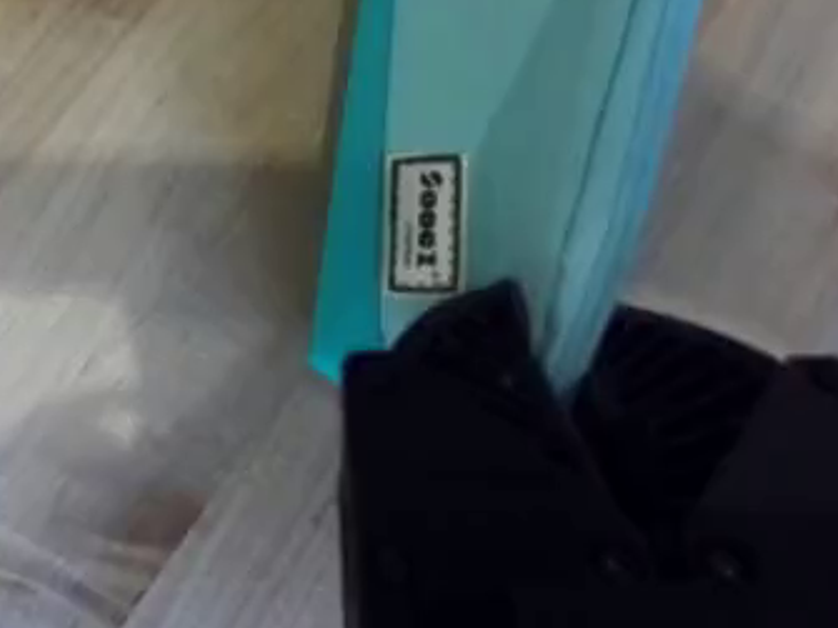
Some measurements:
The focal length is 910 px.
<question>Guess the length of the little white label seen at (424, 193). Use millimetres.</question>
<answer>around 30 mm</answer>
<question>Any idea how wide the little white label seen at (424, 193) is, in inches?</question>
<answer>roughly 0.7 in</answer>
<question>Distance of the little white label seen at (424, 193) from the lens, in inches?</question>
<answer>Estimated at 8.1 in.</answer>
